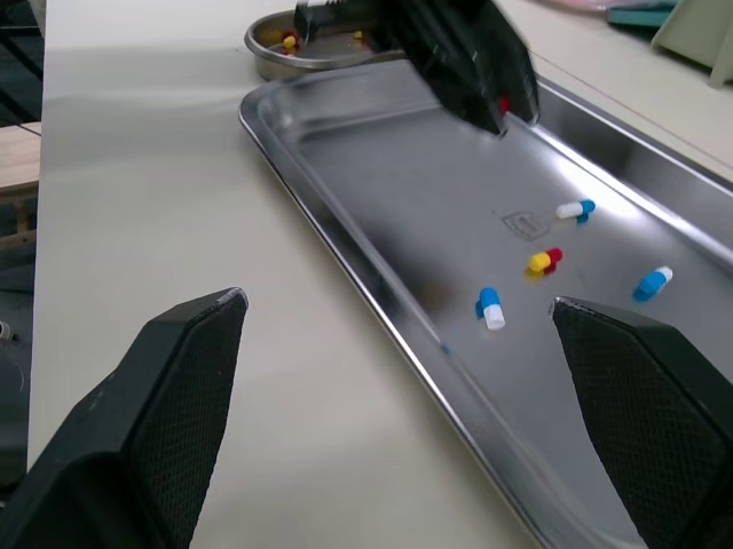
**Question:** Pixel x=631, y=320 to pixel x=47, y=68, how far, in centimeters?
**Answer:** 41.2

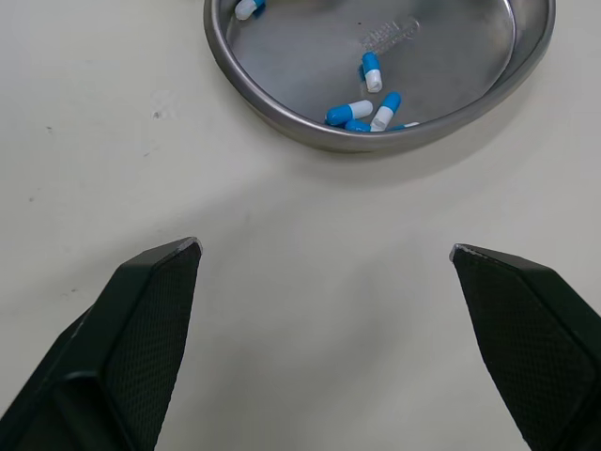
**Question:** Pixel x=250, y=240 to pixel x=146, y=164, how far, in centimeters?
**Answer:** 5.5

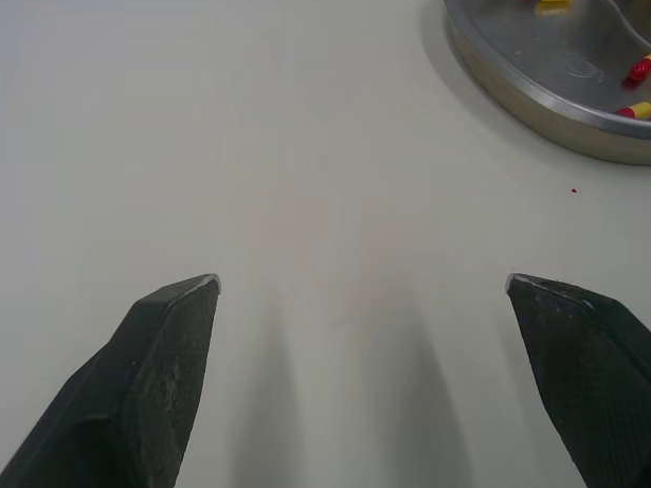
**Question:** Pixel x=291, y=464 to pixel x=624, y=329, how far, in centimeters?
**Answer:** 9.6

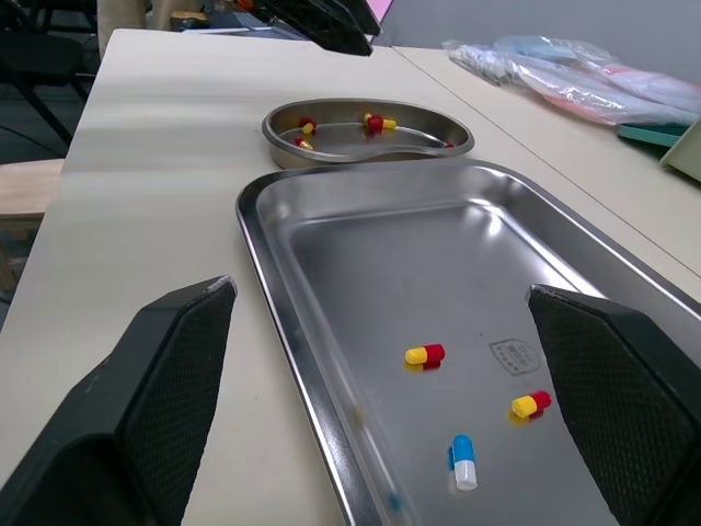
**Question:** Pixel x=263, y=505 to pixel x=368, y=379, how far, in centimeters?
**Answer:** 6.5

